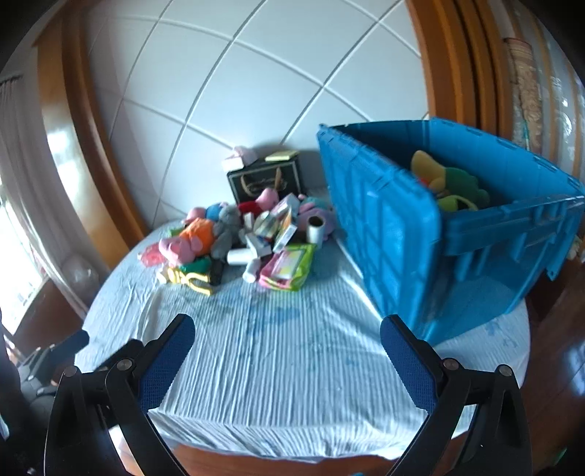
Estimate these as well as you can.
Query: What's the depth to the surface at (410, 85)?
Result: 646 millimetres
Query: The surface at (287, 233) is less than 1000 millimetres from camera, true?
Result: yes
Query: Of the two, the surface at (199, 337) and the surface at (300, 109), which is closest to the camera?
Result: the surface at (199, 337)
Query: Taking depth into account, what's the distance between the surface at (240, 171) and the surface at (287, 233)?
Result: 421 millimetres
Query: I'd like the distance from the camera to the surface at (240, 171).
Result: 807 millimetres
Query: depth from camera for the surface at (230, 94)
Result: 727 millimetres
